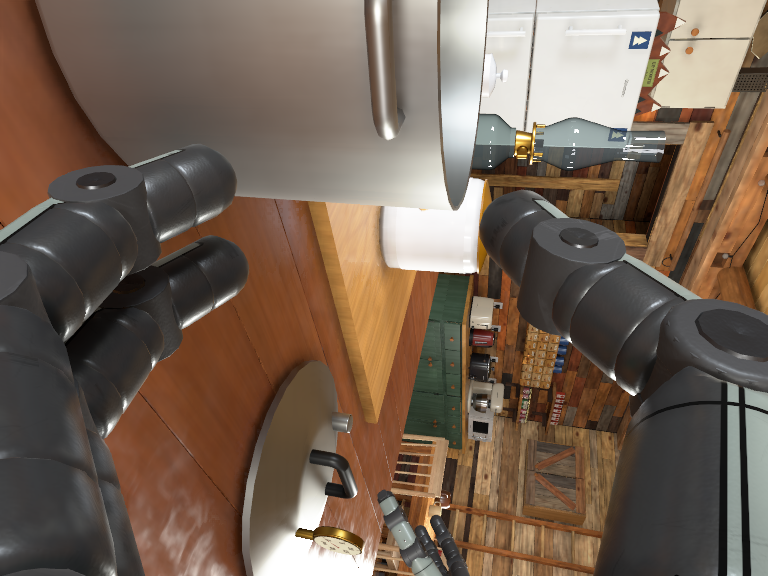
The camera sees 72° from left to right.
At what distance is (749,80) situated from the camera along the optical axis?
2748mm

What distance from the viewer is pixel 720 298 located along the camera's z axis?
12.679 ft

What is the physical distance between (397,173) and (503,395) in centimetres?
531.6

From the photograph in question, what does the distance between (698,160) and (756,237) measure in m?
0.66

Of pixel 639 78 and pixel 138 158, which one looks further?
pixel 639 78

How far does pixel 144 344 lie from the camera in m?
0.10

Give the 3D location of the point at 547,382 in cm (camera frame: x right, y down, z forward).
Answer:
(159.1, 92.0, 513.0)

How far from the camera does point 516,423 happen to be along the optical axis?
18.942ft

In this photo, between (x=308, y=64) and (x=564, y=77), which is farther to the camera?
(x=564, y=77)

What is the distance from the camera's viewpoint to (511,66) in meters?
2.39

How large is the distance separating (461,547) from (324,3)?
5.66 m

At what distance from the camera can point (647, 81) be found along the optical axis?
2.46 metres

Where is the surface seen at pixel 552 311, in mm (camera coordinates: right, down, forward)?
(33, 5, 104)

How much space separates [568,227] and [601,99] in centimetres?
262.9

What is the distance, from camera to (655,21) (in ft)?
6.99

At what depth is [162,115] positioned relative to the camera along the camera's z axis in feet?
0.90

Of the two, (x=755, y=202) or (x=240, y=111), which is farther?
(x=755, y=202)

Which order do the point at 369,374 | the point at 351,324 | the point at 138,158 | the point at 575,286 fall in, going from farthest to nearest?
the point at 369,374 > the point at 351,324 > the point at 138,158 > the point at 575,286

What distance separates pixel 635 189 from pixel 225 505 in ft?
17.77

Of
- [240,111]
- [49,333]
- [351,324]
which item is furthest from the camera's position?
[351,324]

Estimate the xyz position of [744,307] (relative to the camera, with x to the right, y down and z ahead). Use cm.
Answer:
(5.9, 0.3, 8.7)

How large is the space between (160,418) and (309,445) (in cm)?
23.8

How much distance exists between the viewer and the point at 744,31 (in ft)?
8.21
